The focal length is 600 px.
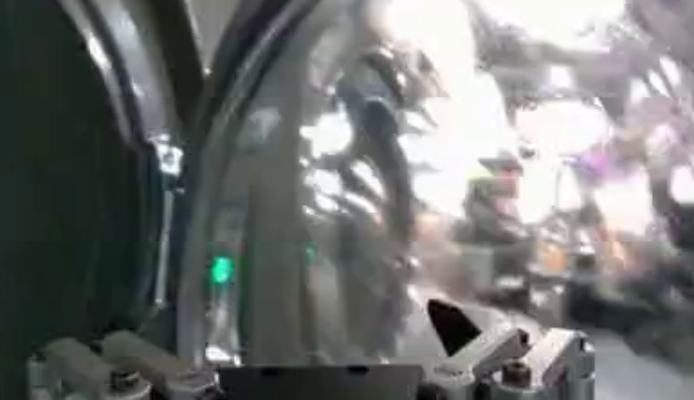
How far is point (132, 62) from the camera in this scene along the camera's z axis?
47.1cm

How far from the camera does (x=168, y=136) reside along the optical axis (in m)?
0.510

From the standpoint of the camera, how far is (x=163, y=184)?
20.10 inches

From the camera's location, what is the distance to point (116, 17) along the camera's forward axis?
449mm

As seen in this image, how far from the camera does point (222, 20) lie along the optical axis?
0.570 metres

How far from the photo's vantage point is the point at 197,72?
517 mm
